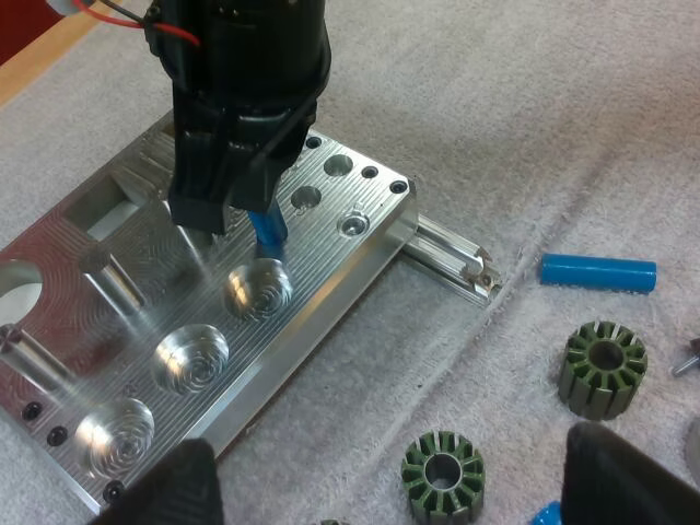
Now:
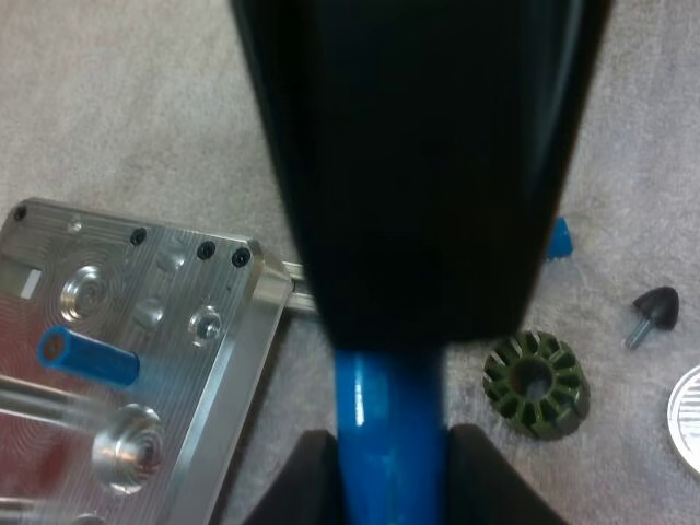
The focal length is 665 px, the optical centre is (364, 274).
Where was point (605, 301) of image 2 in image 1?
[664, 336]
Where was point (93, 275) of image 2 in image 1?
hidden
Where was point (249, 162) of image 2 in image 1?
[399, 134]
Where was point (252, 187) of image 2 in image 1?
[395, 153]
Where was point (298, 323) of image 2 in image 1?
[402, 265]
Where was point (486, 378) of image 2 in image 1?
[567, 345]
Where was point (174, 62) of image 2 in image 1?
[358, 39]
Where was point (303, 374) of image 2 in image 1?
[394, 304]
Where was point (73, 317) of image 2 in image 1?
hidden
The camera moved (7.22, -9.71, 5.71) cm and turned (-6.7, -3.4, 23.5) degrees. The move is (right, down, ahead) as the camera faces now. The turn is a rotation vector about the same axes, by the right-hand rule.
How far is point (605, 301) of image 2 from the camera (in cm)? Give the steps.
In image 1: (664, 336)
Lens distortion: small
With the camera's turn undone = (664, 336) rotated by (6.7, 3.4, -23.5) degrees = (698, 123)
Disparity in y = 123 - 301 = -178 px
Pixels from centre = 123 - 274 = -151 px
Depth = (focal length * move down - pixels from centre * move ahead) / disparity = (665 * (-9.71) - (-151) * 5.71) / (-178) = (-6457.15 - (-862.21)) / (-178) = -5594.94 / (-178) = 31.4 cm
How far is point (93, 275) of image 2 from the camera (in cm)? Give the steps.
In image 1: hidden, so can't triangulate
Estimated depth ~ 36.1 cm
